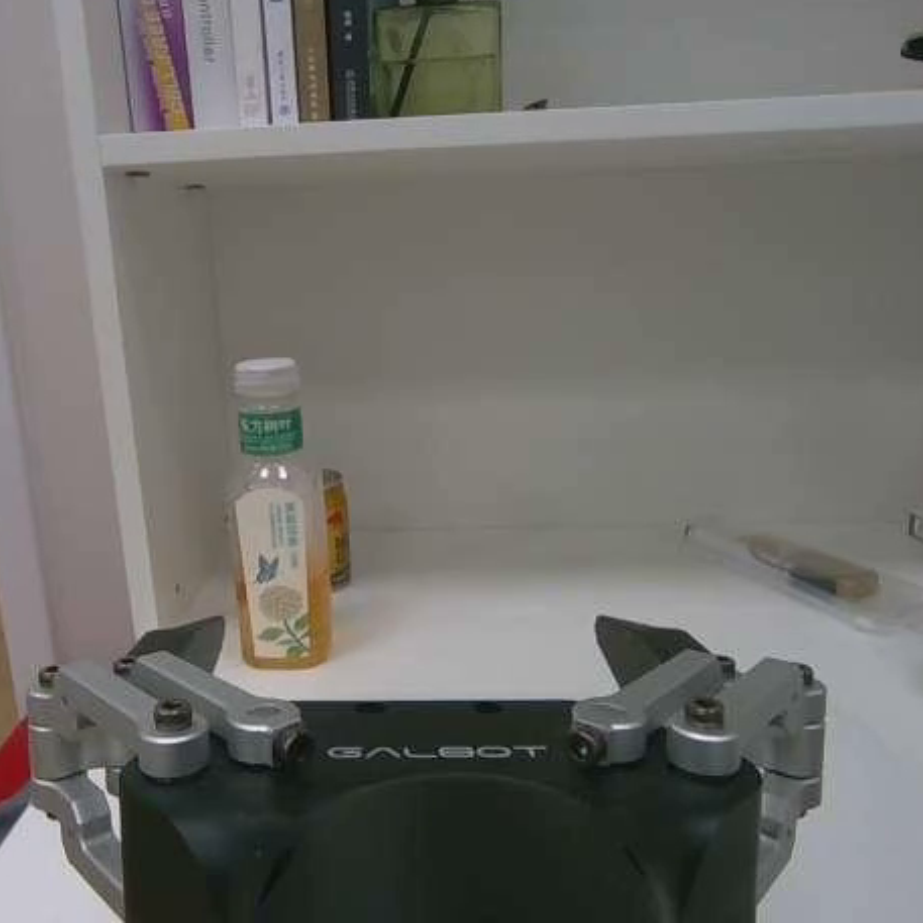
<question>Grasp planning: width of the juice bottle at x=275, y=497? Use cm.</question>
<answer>5.8 centimetres.</answer>
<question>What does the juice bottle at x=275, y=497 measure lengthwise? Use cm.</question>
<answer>20.2 centimetres.</answer>
